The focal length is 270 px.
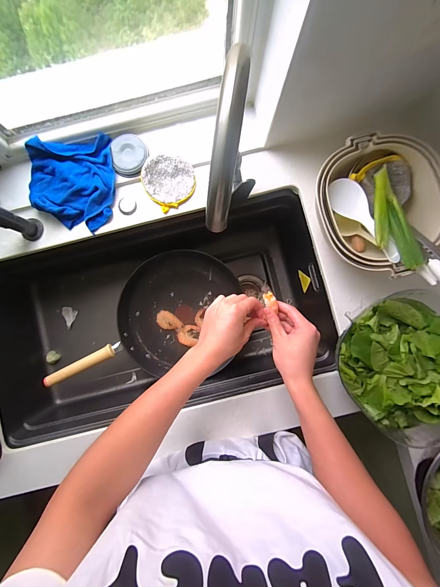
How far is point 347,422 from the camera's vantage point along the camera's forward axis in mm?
940

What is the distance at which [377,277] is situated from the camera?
20.77 inches

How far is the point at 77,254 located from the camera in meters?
0.778

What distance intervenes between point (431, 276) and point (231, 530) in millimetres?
469

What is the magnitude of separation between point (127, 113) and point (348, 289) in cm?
56.9

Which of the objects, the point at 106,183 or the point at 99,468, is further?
the point at 106,183

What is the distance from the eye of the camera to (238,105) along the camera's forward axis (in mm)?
223

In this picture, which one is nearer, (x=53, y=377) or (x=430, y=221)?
(x=430, y=221)

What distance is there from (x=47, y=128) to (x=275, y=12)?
45.0 cm

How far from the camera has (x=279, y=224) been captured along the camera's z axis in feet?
2.369

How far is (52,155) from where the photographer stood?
0.531 meters

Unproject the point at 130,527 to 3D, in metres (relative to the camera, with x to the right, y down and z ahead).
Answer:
(-0.096, 0.248, 0.287)

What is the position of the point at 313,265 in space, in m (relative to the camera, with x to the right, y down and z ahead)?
(0.200, -0.062, 0.597)

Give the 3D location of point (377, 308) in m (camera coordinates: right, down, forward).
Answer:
(0.277, 0.025, 0.495)

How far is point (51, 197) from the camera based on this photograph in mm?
527

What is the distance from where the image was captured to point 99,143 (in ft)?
1.777

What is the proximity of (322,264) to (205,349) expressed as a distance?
11.95 inches

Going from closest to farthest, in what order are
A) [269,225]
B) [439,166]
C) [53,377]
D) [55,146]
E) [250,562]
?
1. [250,562]
2. [439,166]
3. [55,146]
4. [53,377]
5. [269,225]

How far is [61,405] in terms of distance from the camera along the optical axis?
2.357ft

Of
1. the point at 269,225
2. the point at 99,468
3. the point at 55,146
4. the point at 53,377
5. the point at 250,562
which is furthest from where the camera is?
the point at 269,225

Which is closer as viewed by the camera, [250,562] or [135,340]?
[250,562]

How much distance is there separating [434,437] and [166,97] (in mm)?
786

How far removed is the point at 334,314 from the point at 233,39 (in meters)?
0.519
